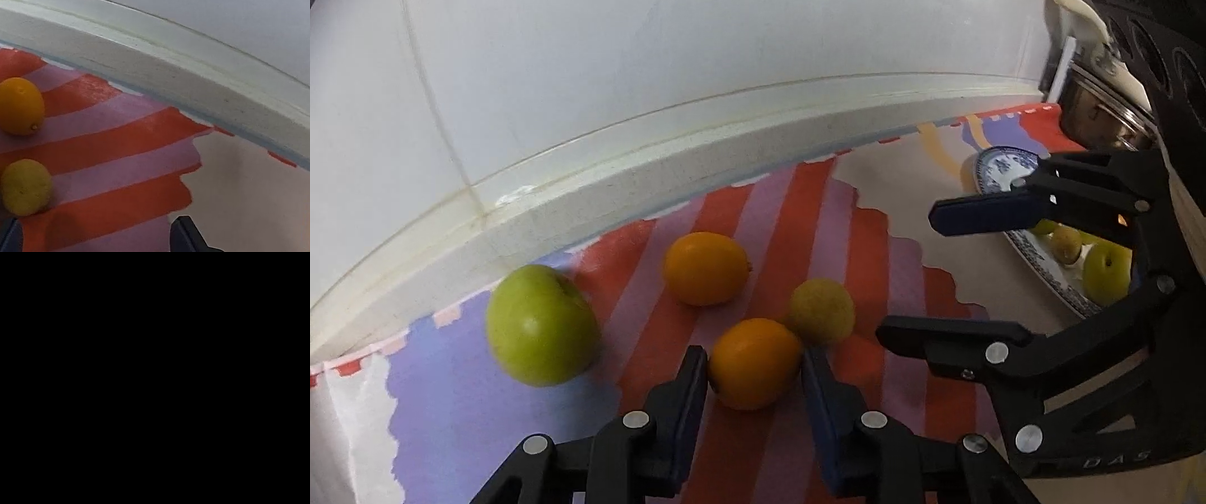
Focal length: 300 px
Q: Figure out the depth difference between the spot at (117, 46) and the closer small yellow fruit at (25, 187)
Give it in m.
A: 0.057 m
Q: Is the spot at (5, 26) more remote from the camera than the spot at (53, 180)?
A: yes
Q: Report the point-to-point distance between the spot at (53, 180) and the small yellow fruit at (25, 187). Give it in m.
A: 0.029 m
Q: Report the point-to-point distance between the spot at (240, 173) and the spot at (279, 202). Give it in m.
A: 0.034 m
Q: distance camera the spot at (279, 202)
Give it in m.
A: 0.179 m
